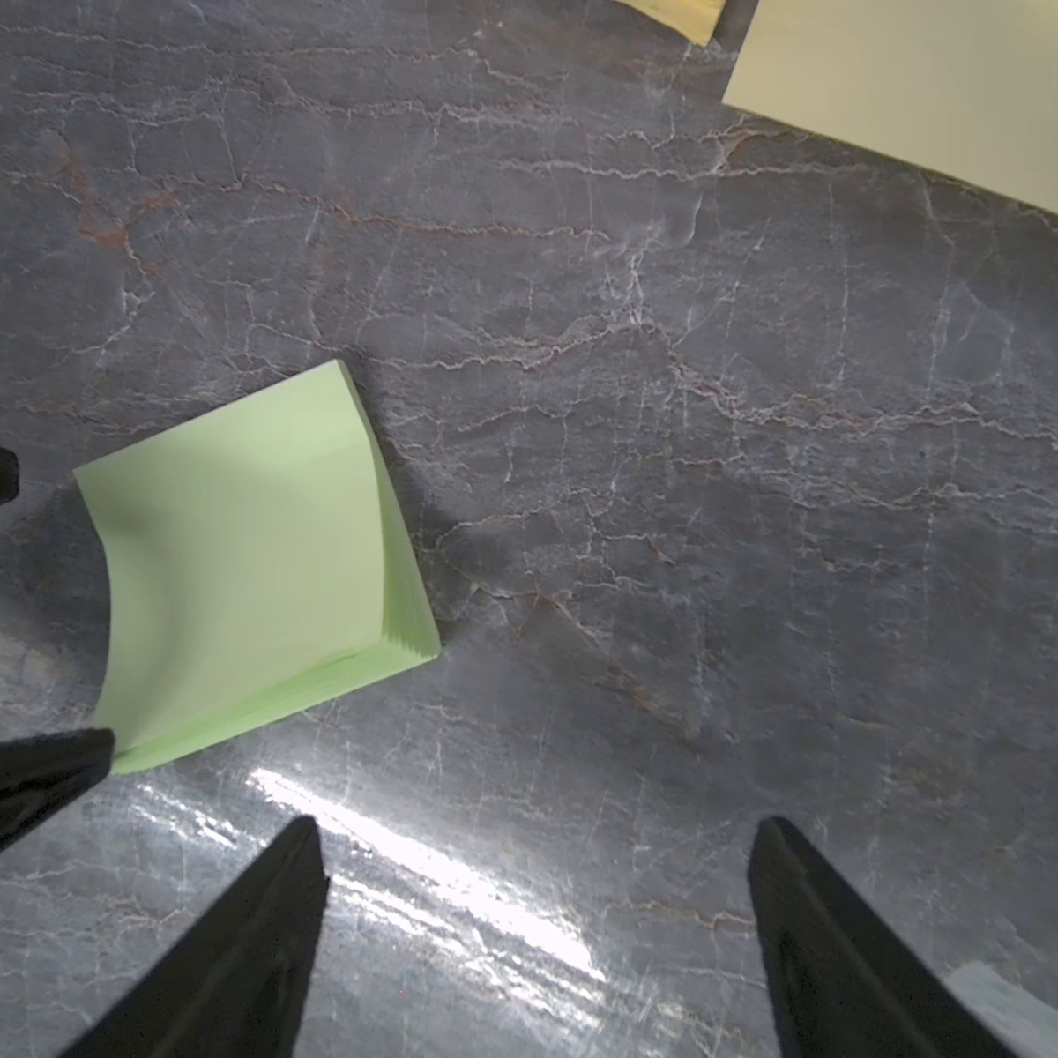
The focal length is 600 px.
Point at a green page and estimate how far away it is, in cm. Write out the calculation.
Pixel: (267, 585)
Edges: (175, 428), (287, 714)
Span in pixels = sqrt((287 - 175)^2 + (714 - 428)^2) = 307 px
Real span: about 7.8 cm
Distance = focal length * real span / span in pixels = 600 * 7.8 / 307 = 15.2 cm
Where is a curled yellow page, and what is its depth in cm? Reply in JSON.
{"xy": [1008, 93], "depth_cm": 15.2}
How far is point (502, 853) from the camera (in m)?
0.150
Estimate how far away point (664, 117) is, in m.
0.163
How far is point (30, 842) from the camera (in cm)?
16.2
